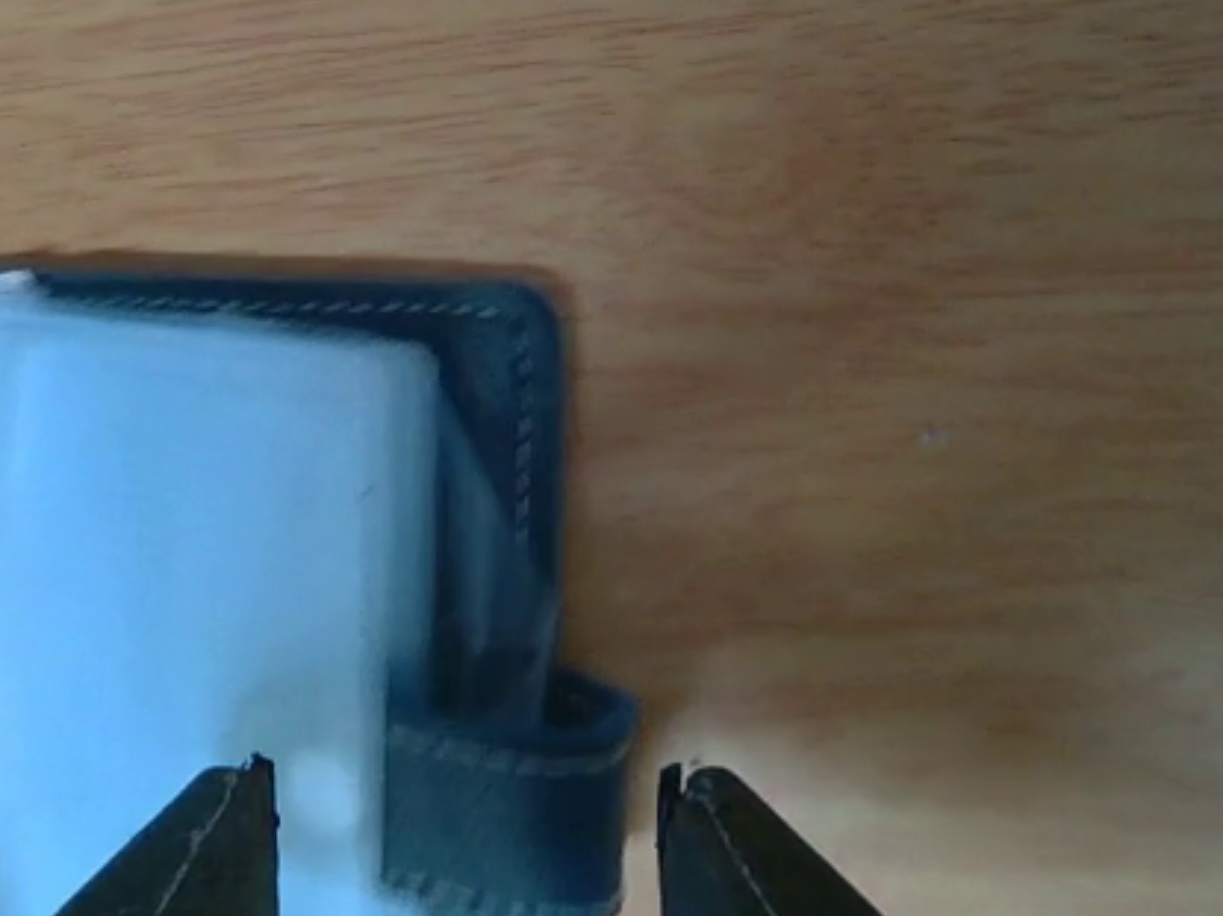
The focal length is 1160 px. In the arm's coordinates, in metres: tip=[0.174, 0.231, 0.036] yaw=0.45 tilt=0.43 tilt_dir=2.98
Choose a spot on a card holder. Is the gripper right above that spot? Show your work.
Card holder: at (505, 752)
Going straight down, the gripper lands at: (535, 734)
Gap right in the image ~ -0.002 m
Gap up in the image ~ -0.002 m
Image right, in the arm's axes = (cos(yaw), sin(yaw)) = (cos(0.45), sin(0.45)) = (0.900, 0.435)
Image up, in the arm's axes = (-sin(yaw), cos(yaw)) = (-0.435, 0.900)
Move = gap right * image right + gap up * image up = -0.002 * (0.900, 0.435) + (-0.002) * (-0.435, 0.900) = (-0.001, -0.003) m
New position = tip + move = (0.174, 0.231) + (-0.001, -0.003) = (0.173, 0.228) m
Distance to move = sqrt((-0.001)**2 + (-0.003)**2) = 0.003 m
Lined up (within 0.02 m)? 0.003 < 0.02, so yes
